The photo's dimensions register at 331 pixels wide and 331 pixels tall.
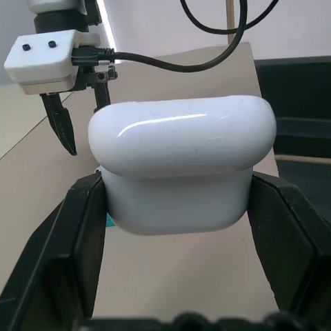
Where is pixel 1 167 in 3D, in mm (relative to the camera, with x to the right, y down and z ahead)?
(-226, 2, 360)

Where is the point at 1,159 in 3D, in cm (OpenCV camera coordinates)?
(-23.8, -0.9, 37.9)

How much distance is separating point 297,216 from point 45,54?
0.179 metres

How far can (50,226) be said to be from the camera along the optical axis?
0.215 feet

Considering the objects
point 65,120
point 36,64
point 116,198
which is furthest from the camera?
point 65,120

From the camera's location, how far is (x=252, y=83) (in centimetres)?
41.2

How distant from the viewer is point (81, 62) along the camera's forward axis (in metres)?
0.190

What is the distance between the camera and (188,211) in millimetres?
89

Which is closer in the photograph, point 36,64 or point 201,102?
point 201,102

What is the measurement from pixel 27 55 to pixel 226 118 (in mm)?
164

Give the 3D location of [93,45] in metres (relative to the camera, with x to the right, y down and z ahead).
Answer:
(-0.060, -0.100, 0.222)

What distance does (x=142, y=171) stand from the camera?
0.239 feet

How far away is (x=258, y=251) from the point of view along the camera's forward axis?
86mm

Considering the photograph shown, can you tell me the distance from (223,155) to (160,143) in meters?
0.016

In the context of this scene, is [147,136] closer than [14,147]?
Yes

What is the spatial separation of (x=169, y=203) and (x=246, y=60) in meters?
0.473

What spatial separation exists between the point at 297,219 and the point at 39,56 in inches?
7.12

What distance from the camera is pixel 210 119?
0.228ft

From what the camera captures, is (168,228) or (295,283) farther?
(168,228)

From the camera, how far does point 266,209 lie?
0.266ft

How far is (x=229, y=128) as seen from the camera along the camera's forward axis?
0.225 feet

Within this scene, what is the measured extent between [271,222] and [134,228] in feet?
0.141

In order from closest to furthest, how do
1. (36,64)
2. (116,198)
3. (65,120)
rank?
(116,198)
(36,64)
(65,120)
